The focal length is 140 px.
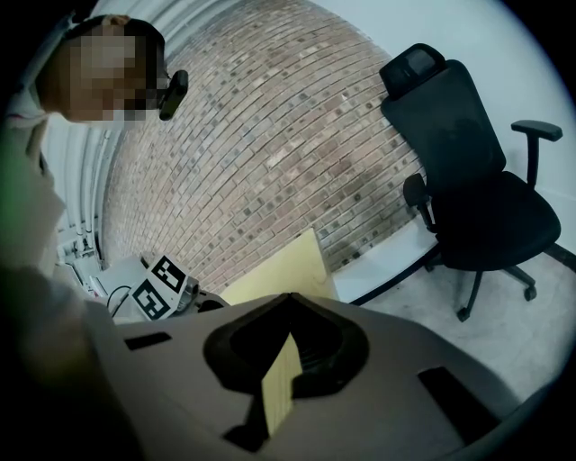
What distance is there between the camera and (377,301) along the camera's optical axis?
0.745m

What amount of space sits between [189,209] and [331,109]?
103.3cm

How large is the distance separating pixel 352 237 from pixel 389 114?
0.700 metres

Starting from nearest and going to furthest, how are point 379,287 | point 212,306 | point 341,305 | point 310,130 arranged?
point 341,305, point 212,306, point 310,130, point 379,287

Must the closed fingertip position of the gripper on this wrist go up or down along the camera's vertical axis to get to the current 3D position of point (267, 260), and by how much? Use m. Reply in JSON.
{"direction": "down", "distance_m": 0.109}

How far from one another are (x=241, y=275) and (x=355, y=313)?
0.968 m

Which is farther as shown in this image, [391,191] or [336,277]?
[336,277]

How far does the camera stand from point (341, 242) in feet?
2.479

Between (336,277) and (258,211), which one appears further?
(336,277)

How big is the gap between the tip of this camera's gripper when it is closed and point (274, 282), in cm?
28.1

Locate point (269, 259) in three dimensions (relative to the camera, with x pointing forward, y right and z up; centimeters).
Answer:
(58.4, -9.1, -15.4)

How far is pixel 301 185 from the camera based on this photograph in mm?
679

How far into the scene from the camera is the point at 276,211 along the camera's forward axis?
734 mm

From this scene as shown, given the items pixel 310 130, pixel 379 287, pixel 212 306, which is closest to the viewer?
pixel 212 306

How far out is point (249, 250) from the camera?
0.829m

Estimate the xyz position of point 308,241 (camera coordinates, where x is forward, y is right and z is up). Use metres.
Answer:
(0.452, 0.062, -0.057)

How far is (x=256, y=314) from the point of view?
71 mm

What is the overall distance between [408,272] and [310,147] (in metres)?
0.956

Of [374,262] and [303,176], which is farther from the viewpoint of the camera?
[374,262]

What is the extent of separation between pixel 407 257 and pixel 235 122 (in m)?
1.267

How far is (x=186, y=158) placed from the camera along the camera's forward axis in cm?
67.6

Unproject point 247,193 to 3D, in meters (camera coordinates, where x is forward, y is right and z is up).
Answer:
(0.718, -0.238, 0.177)

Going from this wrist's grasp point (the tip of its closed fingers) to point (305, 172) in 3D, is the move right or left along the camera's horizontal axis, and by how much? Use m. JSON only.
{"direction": "right", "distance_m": 0.086}

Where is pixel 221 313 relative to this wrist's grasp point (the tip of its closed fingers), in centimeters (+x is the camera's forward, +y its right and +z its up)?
(-3.7, -3.5, -0.2)

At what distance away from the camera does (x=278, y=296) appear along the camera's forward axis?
0.326 feet

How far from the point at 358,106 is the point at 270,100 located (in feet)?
1.505

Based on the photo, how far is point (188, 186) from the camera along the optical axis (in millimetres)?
733
